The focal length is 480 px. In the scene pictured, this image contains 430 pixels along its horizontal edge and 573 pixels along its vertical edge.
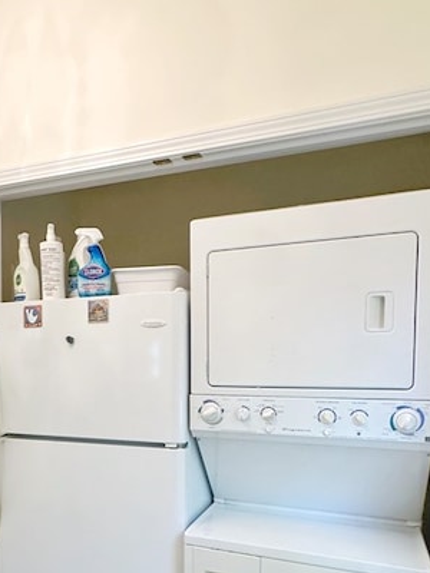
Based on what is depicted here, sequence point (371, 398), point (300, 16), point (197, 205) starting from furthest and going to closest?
1. point (197, 205)
2. point (300, 16)
3. point (371, 398)

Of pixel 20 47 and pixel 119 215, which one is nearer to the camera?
pixel 20 47

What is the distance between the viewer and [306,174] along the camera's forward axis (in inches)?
83.8

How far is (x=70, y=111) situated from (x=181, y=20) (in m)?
0.45

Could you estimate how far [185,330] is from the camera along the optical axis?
62.6 inches

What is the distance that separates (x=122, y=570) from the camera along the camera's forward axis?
146 centimetres

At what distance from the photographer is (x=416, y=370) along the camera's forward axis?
138cm

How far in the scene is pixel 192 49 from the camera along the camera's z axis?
68.1 inches

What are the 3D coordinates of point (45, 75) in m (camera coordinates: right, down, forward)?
(-0.63, -0.73, 1.86)

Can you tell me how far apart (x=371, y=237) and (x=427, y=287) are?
20 cm

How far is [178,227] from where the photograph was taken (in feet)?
7.42

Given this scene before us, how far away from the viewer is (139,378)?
1535 millimetres

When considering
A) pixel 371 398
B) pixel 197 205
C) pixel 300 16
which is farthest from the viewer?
pixel 197 205

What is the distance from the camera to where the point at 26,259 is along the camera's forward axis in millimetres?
1807

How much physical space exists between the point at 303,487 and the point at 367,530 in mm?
233

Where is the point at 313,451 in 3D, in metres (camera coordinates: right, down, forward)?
(0.32, 0.55, 1.56)

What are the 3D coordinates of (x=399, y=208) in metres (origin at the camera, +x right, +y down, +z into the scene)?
(0.48, -0.18, 1.48)

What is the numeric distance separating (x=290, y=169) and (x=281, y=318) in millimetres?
851

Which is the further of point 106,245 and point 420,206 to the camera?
point 106,245

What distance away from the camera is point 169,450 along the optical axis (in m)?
1.49

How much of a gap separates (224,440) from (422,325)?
0.70 meters

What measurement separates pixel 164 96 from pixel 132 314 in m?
0.71

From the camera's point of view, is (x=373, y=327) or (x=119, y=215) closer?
(x=373, y=327)
